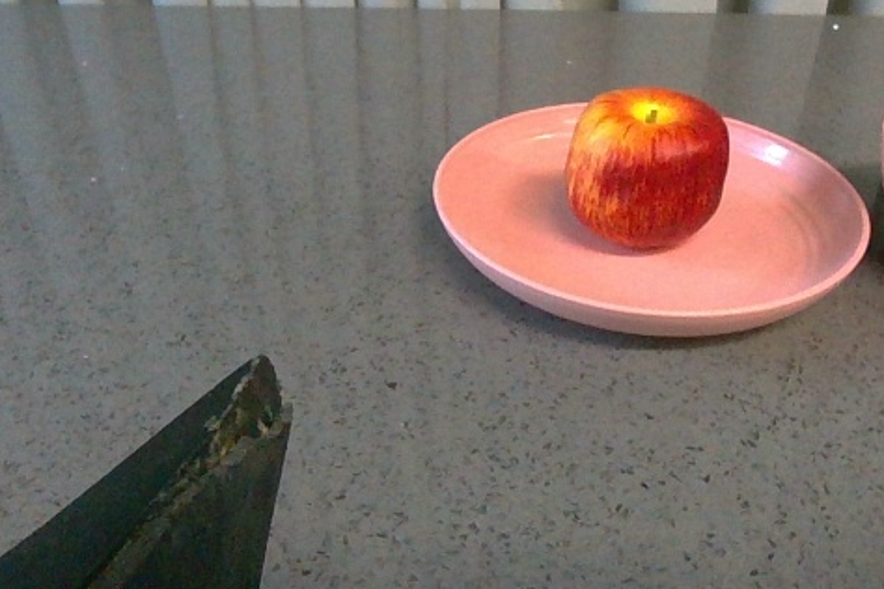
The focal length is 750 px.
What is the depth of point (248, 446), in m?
0.09
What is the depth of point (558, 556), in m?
0.21
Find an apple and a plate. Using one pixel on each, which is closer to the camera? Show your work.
Apple: pixel (648, 153), depth ≈ 30.0 cm
Plate: pixel (784, 237), depth ≈ 34.5 cm
Comparison: 30.0 < 34.5
Answer: apple
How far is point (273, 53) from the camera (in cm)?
59.5
